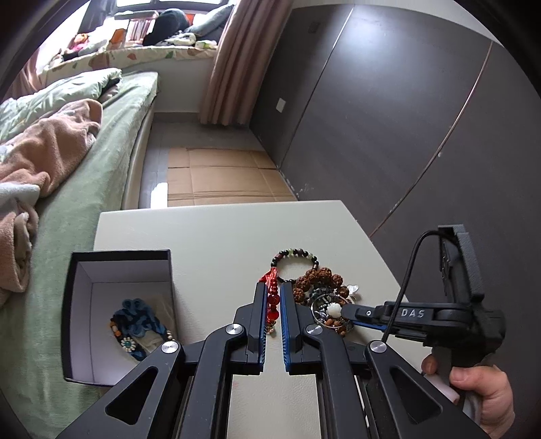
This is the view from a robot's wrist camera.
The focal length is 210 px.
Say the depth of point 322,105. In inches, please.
34.4 in
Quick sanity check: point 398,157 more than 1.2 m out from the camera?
No
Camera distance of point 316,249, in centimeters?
31.2 cm
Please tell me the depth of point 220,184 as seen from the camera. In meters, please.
1.044 m
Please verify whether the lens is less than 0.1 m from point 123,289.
No
